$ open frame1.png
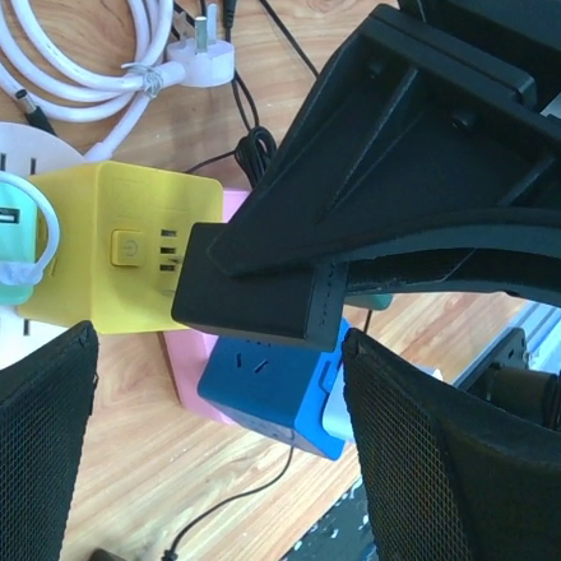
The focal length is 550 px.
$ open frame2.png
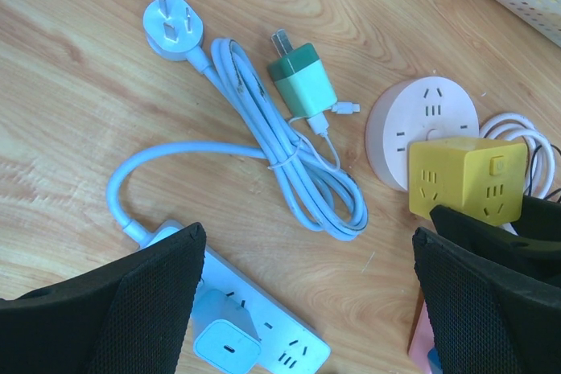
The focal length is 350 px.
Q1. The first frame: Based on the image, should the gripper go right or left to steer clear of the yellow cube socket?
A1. right

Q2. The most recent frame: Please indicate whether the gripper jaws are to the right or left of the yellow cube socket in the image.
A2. left

